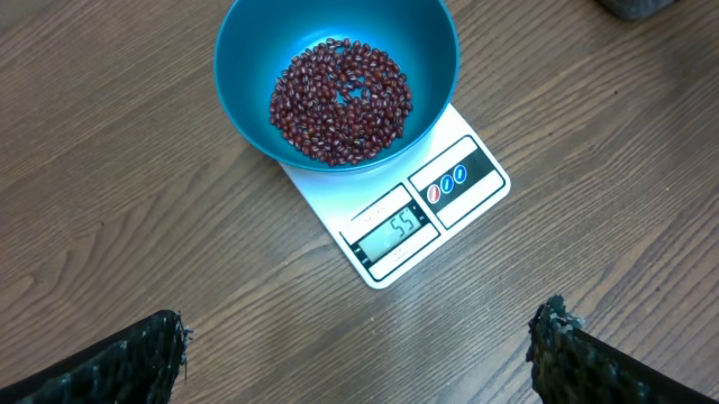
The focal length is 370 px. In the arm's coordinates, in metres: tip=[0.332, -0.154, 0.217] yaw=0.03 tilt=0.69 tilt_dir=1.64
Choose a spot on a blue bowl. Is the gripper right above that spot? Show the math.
Blue bowl: pixel (271, 28)
Where the gripper would land: (367, 301)
Gap right in the image ≈ -0.077 m
Gap up in the image ≈ 0.211 m
Image right, in the arm's axes = (cos(yaw), sin(yaw)) = (cos(0.03), sin(0.03)) = (1.000, 0.030)
Image up, in the arm's axes = (-sin(yaw), cos(yaw)) = (-0.030, 1.000)
Move = gap right × image right + gap up × image up = -0.077 × (1.000, 0.030) + 0.211 × (-0.030, 1.000) = (-0.083, 0.209) m
Target = tip + move = (0.332, -0.154) + (-0.083, 0.209) = (0.249, 0.055) m
Distance to move = √((-0.083)² + 0.209²) = 0.225 m
Lined up (within 0.02 m)? 0.225 ≥ 0.02, so no
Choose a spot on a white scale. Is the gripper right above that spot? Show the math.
White scale: pixel (393, 208)
Where the gripper would land: (367, 301)
Gap right in the image ≈ 0.022 m
Gap up in the image ≈ 0.076 m
Image right, in the arm's axes = (cos(yaw), sin(yaw)) = (cos(0.03), sin(0.03)) = (1.000, 0.030)
Image up, in the arm's axes = (-sin(yaw), cos(yaw)) = (-0.030, 1.000)
Move = gap right × image right + gap up × image up = 0.022 × (1.000, 0.030) + 0.076 × (-0.030, 1.000) = (0.020, 0.077) m
Target = tip + move = (0.332, -0.154) + (0.020, 0.077) = (0.352, -0.077) m
Distance to move = √(0.020² + 0.077²) = 0.080 m
Lined up (within 0.02 m)? 0.080 ≥ 0.02, so no
